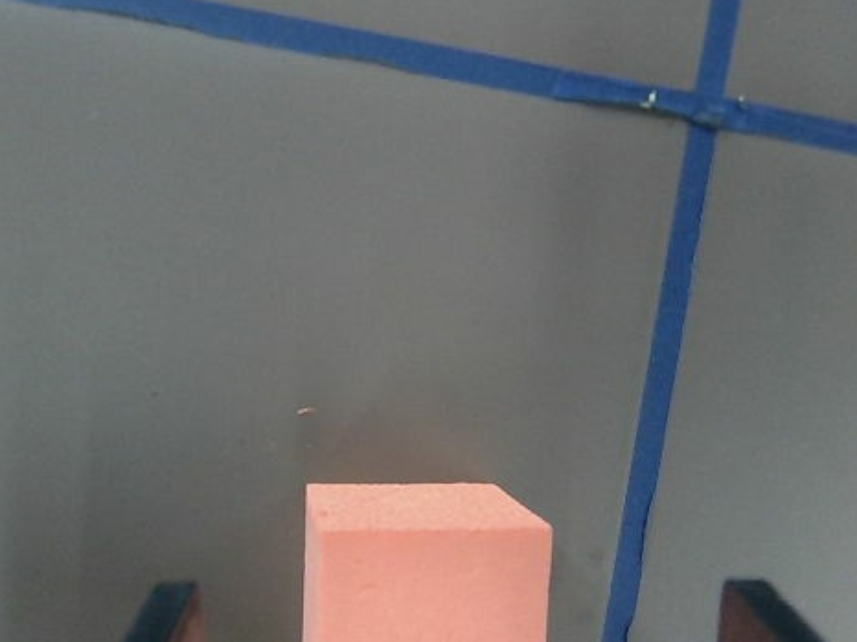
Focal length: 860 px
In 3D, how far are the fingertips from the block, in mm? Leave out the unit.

44

